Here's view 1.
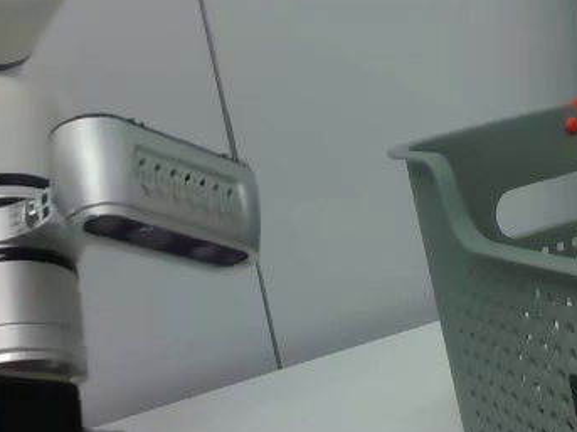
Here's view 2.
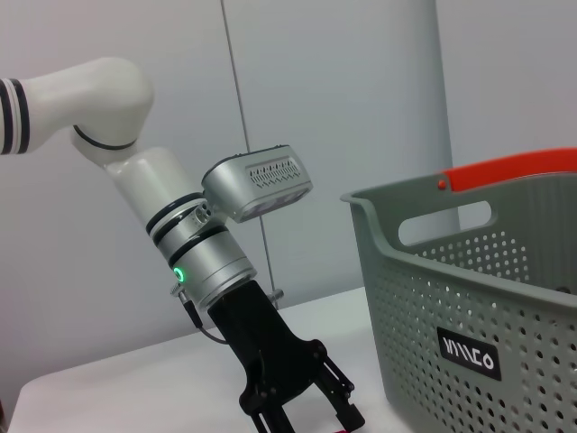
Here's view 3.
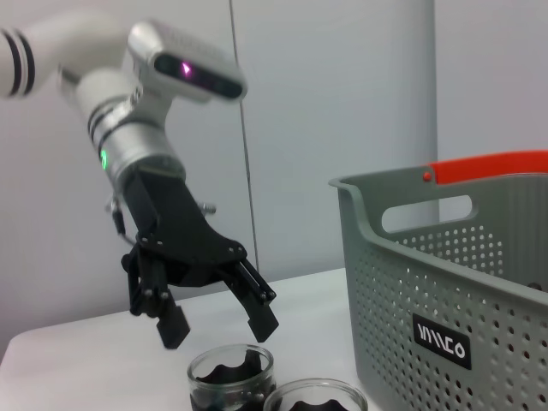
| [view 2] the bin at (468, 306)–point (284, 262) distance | 55.3 cm. |
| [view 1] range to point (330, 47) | 87.7 cm. |
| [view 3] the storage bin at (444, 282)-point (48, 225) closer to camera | The storage bin at (444, 282). |
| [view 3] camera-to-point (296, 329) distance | 64.7 cm. |
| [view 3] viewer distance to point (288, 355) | 58.0 cm. |
